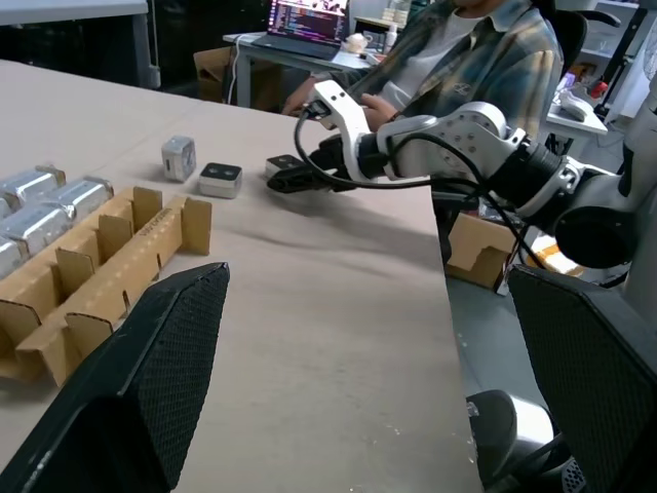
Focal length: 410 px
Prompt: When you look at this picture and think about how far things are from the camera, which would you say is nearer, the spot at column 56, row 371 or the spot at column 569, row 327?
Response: The spot at column 569, row 327

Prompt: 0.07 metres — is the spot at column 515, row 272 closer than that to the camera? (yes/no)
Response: No

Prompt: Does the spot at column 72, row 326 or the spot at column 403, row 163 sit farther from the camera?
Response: The spot at column 403, row 163

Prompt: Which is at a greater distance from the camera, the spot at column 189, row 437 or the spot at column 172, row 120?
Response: The spot at column 172, row 120

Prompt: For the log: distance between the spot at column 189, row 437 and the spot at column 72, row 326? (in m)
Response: 0.194 metres

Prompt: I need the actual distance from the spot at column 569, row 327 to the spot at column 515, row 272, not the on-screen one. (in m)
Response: 0.023 metres

